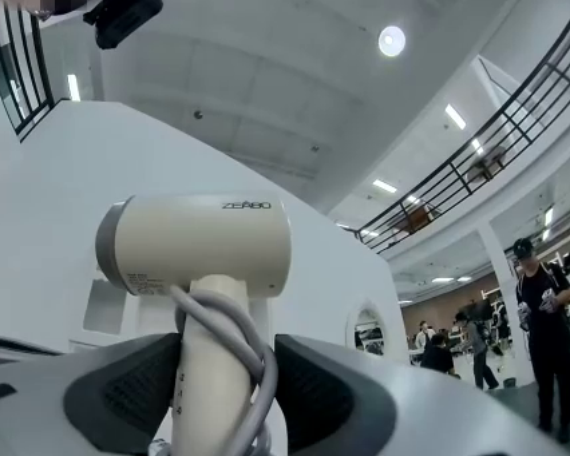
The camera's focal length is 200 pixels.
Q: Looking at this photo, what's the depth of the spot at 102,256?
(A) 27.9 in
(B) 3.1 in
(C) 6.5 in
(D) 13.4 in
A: (B)
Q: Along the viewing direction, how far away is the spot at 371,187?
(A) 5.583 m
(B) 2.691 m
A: (A)
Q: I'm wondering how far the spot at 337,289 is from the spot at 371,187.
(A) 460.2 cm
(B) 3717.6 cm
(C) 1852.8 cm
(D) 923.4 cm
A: (A)
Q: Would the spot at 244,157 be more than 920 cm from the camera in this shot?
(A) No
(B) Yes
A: (A)
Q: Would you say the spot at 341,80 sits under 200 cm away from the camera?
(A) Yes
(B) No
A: (B)
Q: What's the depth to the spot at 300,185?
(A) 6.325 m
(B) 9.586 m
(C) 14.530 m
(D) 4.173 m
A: (A)
